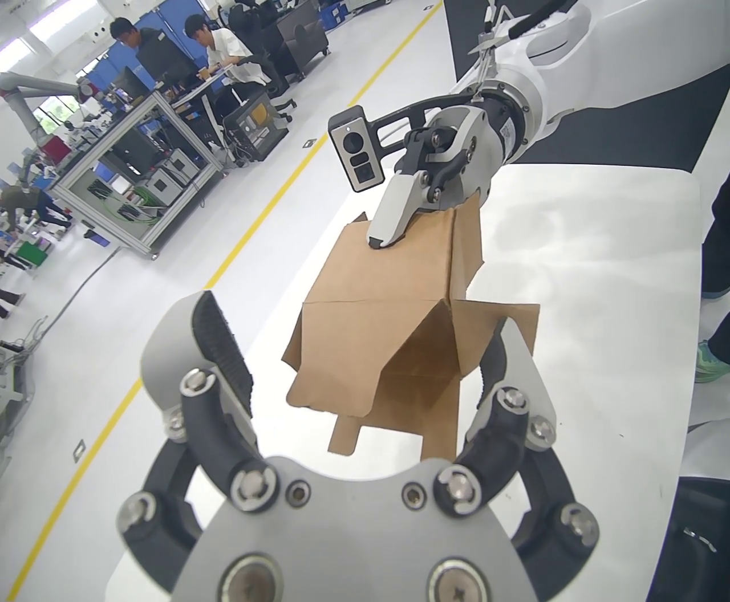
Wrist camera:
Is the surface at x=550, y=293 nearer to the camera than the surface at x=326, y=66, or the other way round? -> That would be the surface at x=550, y=293.
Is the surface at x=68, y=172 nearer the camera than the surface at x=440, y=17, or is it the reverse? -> I'd say the surface at x=68, y=172.
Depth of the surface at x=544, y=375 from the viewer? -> 0.31 meters, roughly.
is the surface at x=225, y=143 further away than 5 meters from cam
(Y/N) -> N.
